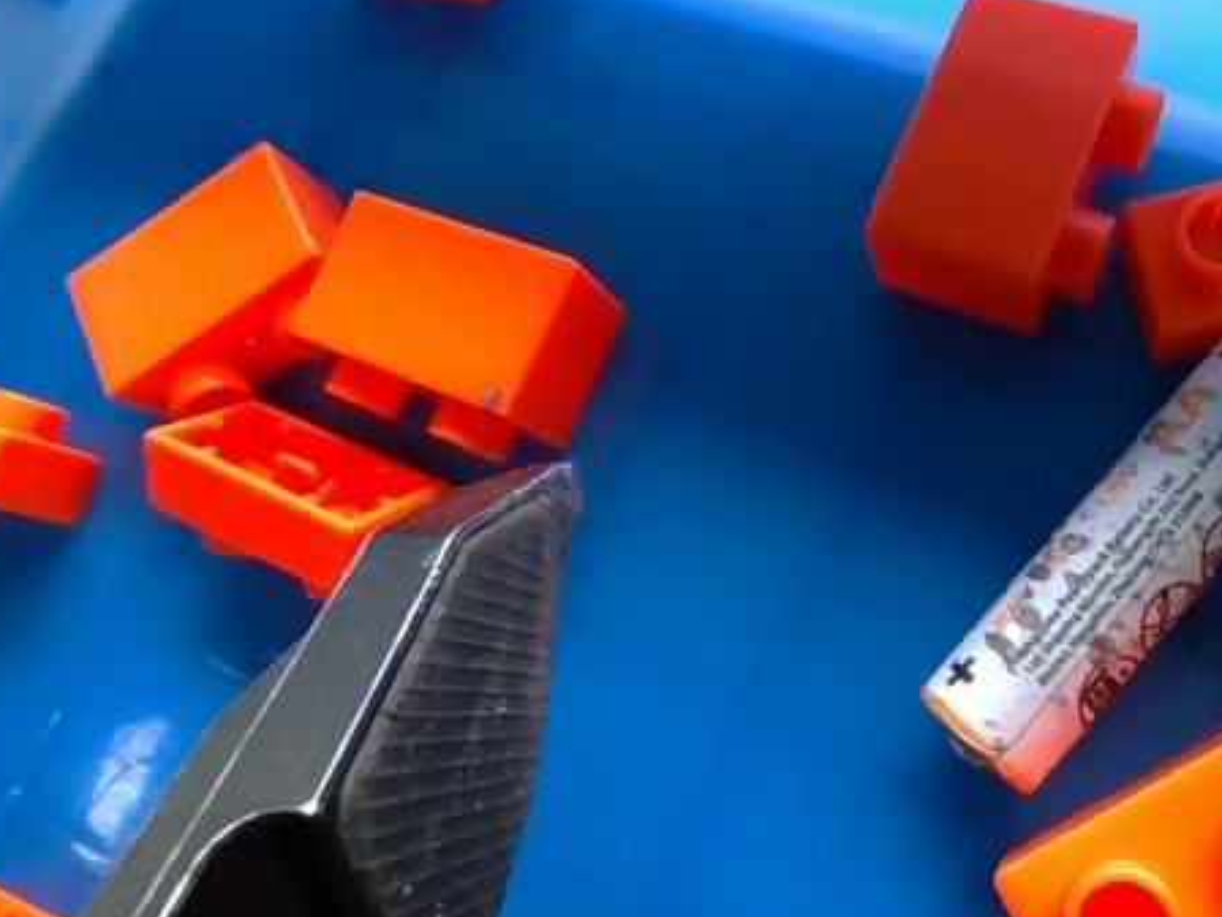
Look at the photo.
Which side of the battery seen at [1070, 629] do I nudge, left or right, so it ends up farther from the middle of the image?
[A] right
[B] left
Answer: B
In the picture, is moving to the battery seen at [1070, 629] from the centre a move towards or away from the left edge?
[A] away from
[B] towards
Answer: A
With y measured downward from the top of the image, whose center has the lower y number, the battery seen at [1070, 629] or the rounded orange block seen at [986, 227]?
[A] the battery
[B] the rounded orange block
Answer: B
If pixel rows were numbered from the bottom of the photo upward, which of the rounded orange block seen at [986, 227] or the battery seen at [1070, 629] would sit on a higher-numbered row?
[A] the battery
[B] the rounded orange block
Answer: B
